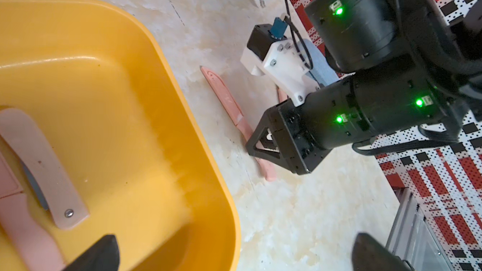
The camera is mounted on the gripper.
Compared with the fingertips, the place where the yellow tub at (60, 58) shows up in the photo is higher.
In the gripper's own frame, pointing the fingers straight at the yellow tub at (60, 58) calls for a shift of 16.2 cm left and 2.5 cm up.
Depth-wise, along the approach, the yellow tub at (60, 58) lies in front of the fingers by 16.2 cm.
